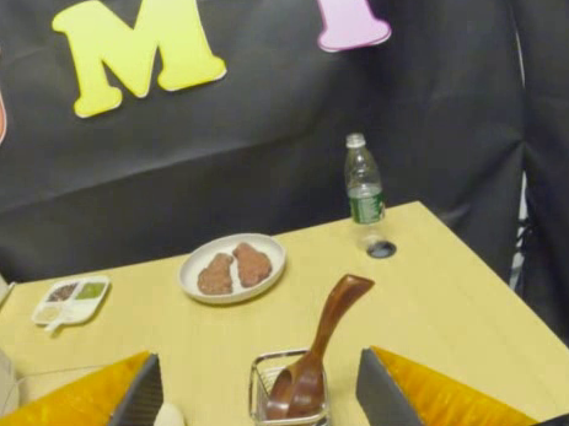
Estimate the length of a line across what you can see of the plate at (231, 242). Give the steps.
Real size ≈ 20.3 cm
Edges: (180, 280), (286, 257)
Size in the image = √((286 − 180)² + (280 − 257)²) = 108 px
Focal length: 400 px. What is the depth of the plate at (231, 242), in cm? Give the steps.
Depth = focal length × real size ÷ size in the image = 400 × 20.3 ÷ 108 = 75.2 cm
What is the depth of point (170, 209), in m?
0.895
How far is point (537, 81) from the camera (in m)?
0.721
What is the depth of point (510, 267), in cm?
97.7
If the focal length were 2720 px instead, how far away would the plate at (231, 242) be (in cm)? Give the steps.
Depth = focal length × real size ÷ size in the image = 2720 × 20.3 ÷ 108 = 511.3 cm
